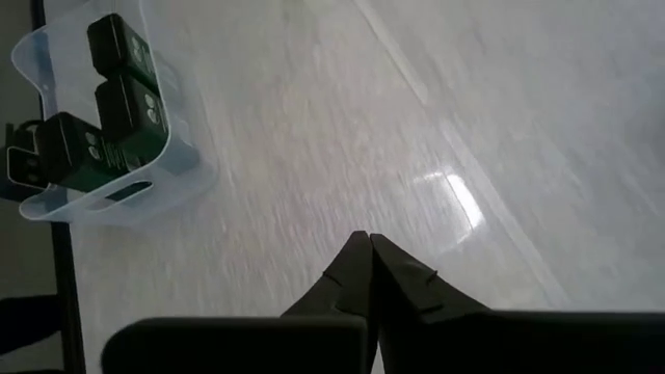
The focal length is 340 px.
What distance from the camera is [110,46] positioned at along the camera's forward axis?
28.4 cm

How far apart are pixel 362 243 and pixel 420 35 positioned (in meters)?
0.296

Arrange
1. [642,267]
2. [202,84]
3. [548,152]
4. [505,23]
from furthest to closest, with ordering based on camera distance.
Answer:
[202,84] > [505,23] > [548,152] > [642,267]

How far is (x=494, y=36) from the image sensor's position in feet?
1.025

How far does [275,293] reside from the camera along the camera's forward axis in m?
0.282

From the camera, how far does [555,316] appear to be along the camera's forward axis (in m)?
0.037

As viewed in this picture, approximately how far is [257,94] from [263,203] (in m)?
0.120

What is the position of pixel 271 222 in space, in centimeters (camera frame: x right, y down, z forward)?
(-5.8, 2.9, 30.2)

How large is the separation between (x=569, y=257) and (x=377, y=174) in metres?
0.156

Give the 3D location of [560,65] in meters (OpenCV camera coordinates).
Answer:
(0.194, -0.107, 0.290)

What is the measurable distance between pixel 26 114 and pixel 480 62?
53.3 cm

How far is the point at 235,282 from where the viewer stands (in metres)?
0.293

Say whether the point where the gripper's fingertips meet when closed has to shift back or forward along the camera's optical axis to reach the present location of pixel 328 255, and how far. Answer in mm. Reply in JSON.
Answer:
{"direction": "forward", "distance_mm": 173}

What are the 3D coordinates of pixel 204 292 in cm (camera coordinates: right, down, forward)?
(-11.6, 9.0, 29.6)

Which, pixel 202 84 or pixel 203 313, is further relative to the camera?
pixel 202 84

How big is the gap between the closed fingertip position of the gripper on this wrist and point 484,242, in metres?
0.183

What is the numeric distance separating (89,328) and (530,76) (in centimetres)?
45.7

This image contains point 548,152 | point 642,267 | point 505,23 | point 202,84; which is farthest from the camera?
point 202,84

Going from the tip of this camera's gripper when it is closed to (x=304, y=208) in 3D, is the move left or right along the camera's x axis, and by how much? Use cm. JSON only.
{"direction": "left", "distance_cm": 3.9}

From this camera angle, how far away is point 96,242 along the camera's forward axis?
1.104 feet

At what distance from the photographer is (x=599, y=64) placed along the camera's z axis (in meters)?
0.283

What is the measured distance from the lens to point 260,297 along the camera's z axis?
0.931ft

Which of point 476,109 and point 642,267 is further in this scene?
point 476,109

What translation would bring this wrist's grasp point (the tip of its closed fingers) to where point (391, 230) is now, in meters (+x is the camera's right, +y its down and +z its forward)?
(0.034, 0.014, 0.168)

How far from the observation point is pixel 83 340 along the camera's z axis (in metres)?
0.307

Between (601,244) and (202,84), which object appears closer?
(601,244)

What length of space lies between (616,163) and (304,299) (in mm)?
295
